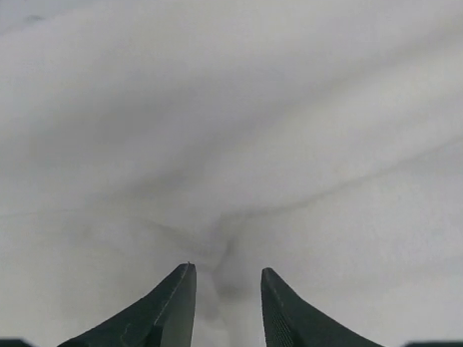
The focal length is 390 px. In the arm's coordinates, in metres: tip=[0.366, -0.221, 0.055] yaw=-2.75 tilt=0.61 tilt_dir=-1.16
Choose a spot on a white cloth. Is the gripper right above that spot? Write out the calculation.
White cloth: at (350, 139)
Spot straight below the gripper: (226, 251)
Offset right in the picture ≈ 0.049 m
Offset up in the picture ≈ 0.050 m
Picture right, in the arm's axes = (cos(yaw), sin(yaw)) = (cos(-2.75), sin(-2.75)) = (-0.924, -0.382)
Picture up, in the arm's axes = (-sin(yaw), cos(yaw)) = (0.382, -0.924)
Move = offset right × picture right + offset up × picture up = 0.049 × (-0.924, -0.382) + 0.050 × (0.382, -0.924) = (-0.026, -0.065) m
Goal = tip + move = (0.366, -0.221) + (-0.026, -0.065) = (0.340, -0.286) m
Distance to move = √((-0.026)² + (-0.065)²) = 0.070 m
Lined up (within 0.02 m)? 0.070 ≥ 0.02, so no
